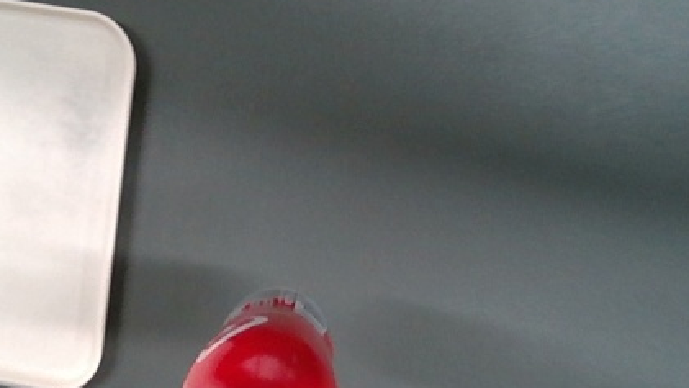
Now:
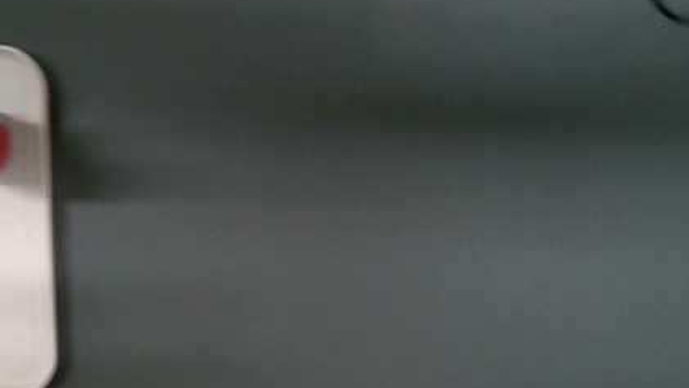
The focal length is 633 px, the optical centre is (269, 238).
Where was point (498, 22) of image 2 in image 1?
[645, 77]
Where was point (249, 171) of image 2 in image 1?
[341, 193]
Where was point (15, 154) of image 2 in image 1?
[89, 132]
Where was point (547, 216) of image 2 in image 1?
[652, 296]
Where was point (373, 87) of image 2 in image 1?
[494, 126]
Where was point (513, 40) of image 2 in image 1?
[657, 99]
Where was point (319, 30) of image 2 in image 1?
[447, 52]
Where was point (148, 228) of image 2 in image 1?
[220, 235]
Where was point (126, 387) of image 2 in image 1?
out of view
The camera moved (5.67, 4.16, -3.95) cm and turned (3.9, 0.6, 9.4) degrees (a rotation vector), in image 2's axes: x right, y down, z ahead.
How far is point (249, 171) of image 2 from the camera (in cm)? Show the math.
Same point in image 1: (341, 193)
Lens distortion: small
With the camera's turn undone = (341, 193) rotated by (-3.9, -0.6, -9.4) degrees = (329, 225)
Parallax in x = 329 - 249 = 80 px
Pixels from centre = 329 - 269 = 60 px
Depth = (focal length · move right - pixels from centre · move ahead) / parallax = (633 · 5.67 - 60 · (-3.95)) / 80 = (3589.11 - (-237)) / 80 = 3826.11 / 80 = 47.8 cm
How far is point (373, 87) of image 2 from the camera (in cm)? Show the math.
Same point in image 1: (494, 126)
Lens distortion: small
With the camera's turn undone = (494, 126) rotated by (-3.9, -0.6, -9.4) degrees = (467, 136)
Parallax in x = 467 - 373 = 94 px
Pixels from centre = 467 - 269 = 198 px
Depth = (focal length · move right - pixels from centre · move ahead) / parallax = (633 · 5.67 - 198 · (-3.95)) / 94 = (3589.11 - (-782.1)) / 94 = 4371.21 / 94 = 46.5 cm
